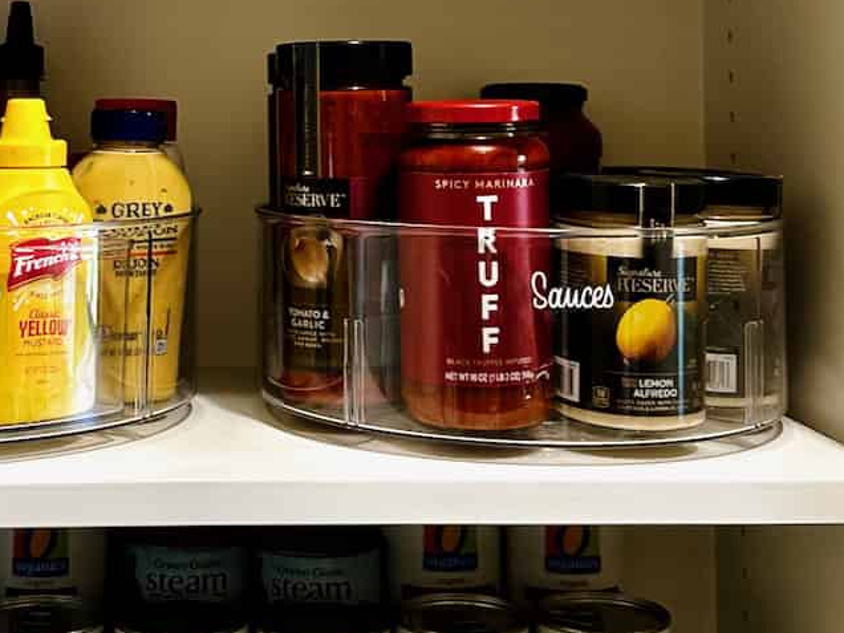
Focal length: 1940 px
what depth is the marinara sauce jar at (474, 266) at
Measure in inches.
About 35.4 in.
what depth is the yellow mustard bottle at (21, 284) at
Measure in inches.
About 35.3 in.
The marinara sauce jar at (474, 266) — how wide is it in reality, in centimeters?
About 7.0 cm.
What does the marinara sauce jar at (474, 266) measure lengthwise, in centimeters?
About 15.3 cm.
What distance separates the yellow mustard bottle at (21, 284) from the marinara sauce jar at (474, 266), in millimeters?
About 210 mm.
